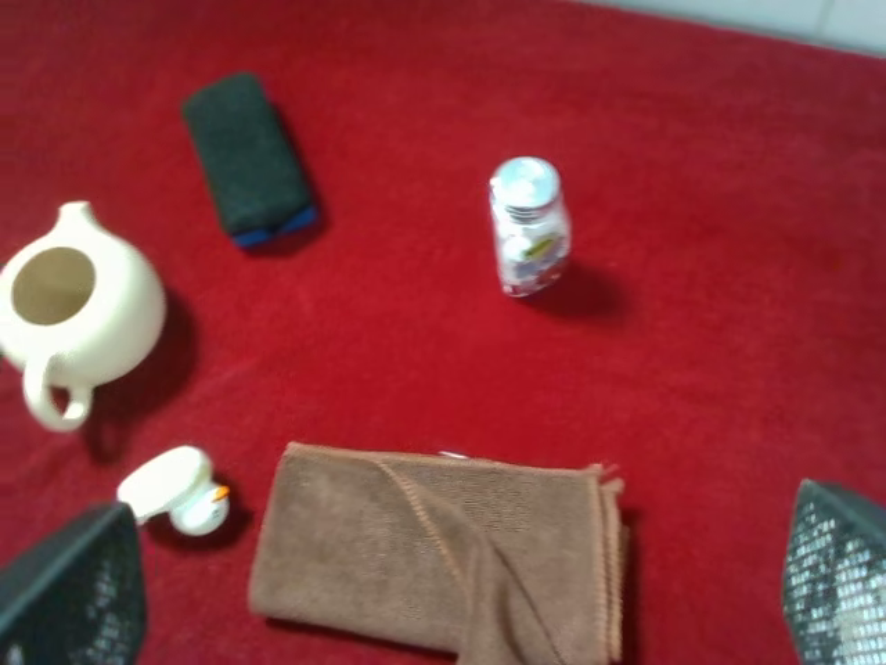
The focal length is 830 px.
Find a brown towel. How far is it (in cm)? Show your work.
Location: (487, 561)
Opposite edges: (258, 544), (621, 573)
Size in pixels = √((621 - 258)² + (573 - 544)²) = 364 px
Actual size ≈ 17.6 cm
Distance = focal length × actual size / size in pixels = 830 × 17.6 / 364 = 40.1 cm
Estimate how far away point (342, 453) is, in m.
0.43
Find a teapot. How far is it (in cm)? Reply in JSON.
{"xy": [80, 294], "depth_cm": 48.2}
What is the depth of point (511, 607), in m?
0.38
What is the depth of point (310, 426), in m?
0.46
